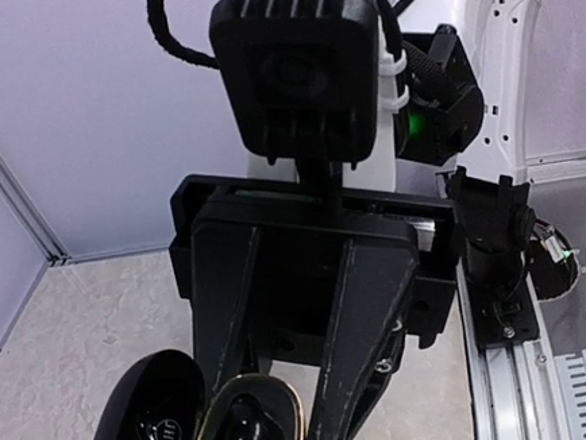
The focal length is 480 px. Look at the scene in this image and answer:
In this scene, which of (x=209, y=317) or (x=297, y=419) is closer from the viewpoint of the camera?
(x=297, y=419)

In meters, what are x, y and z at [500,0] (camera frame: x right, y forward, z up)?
(0.186, 0.366, 0.193)

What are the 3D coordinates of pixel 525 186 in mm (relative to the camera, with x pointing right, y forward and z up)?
(224, 423, 33)

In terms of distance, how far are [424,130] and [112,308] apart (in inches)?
22.84

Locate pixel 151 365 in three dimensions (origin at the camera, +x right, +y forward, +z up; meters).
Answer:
(-0.030, 0.096, -0.031)

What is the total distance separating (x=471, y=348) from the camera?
1.528ft

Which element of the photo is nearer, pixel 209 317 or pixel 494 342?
pixel 209 317

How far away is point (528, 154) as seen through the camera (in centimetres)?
65.7

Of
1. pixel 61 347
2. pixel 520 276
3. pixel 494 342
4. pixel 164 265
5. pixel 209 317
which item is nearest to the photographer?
pixel 209 317

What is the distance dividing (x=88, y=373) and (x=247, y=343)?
1.820 feet

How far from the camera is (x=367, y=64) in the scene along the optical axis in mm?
94

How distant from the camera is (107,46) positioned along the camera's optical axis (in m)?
0.610

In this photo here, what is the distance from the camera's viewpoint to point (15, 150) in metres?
0.742

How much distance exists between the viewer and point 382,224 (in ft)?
0.459

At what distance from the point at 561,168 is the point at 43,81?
0.792 metres

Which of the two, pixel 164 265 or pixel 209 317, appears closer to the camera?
pixel 209 317

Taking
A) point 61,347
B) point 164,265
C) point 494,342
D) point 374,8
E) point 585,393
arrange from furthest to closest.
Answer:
1. point 164,265
2. point 61,347
3. point 494,342
4. point 585,393
5. point 374,8

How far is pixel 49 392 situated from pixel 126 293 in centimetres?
19.4

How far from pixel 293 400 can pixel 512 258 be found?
431mm

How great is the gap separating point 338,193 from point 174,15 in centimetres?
52.6

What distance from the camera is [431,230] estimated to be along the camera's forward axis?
151mm

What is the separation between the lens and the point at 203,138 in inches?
27.50

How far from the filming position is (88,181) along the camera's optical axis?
2.542 ft
